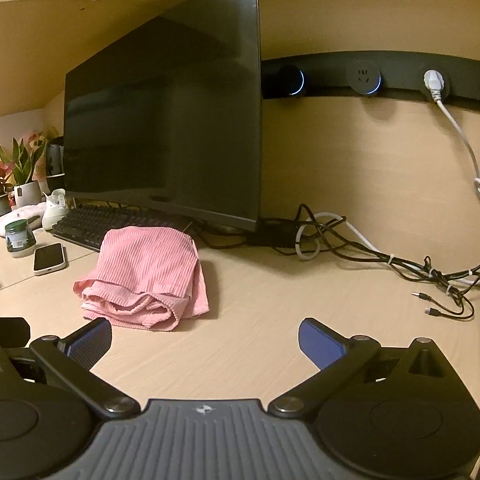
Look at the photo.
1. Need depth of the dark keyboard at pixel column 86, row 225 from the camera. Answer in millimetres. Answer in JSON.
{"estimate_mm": 684}
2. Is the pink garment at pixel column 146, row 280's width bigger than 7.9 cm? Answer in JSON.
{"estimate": true}
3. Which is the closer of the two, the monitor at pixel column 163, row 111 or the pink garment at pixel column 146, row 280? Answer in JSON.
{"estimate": "pink garment"}
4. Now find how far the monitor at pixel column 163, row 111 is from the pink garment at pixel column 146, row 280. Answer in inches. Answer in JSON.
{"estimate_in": 12.2}
